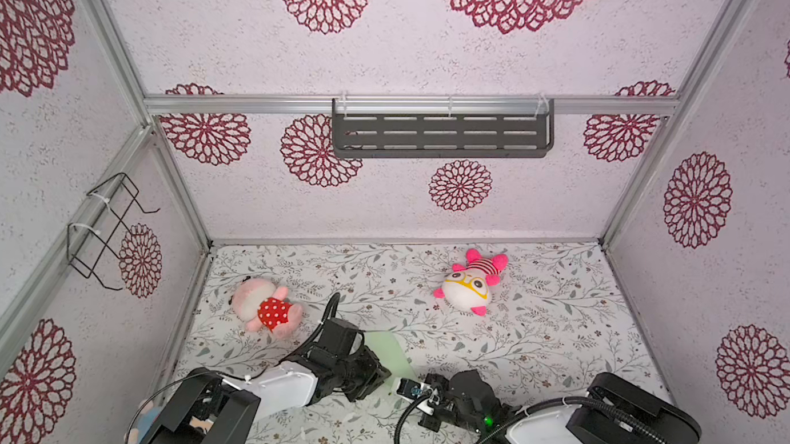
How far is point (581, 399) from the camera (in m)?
0.543
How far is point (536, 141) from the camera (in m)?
0.956
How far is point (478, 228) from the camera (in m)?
1.268
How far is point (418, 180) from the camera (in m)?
1.136
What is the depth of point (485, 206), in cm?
121.2
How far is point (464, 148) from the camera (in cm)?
95.4
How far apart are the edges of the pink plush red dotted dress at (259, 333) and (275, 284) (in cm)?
12.5
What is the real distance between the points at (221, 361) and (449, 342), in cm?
54.1
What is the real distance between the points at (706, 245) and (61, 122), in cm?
127.2
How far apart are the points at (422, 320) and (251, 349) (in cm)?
42.1
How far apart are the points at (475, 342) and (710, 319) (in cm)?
49.2
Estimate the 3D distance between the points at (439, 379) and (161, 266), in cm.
74.4
